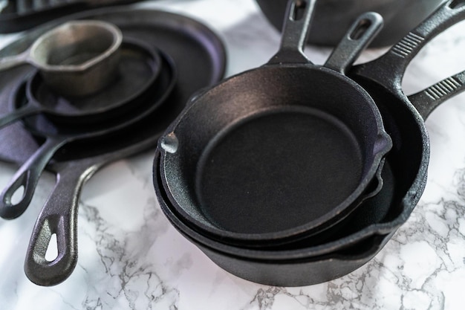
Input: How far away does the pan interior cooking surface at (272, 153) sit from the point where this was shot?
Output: Around 0.567 metres.
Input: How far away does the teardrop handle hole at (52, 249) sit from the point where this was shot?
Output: Around 0.561 metres.
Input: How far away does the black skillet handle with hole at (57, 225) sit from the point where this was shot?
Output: Around 0.542 metres.
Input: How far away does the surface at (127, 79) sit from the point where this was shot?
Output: Around 0.708 metres.
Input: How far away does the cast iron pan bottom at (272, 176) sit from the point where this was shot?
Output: Around 0.548 metres.
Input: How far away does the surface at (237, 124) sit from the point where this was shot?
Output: Around 0.597 metres.
